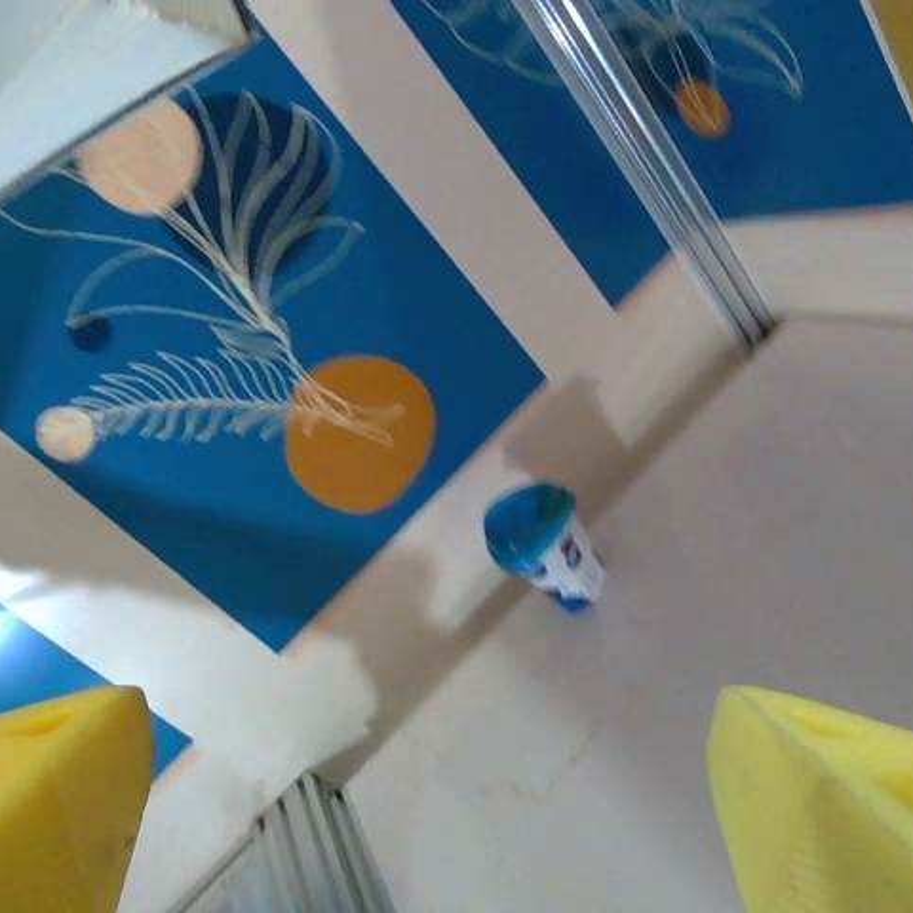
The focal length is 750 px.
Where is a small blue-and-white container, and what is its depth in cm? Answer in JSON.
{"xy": [548, 546], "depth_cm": 66.9}
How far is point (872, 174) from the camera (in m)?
0.61
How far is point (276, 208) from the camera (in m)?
0.69
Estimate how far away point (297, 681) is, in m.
0.80
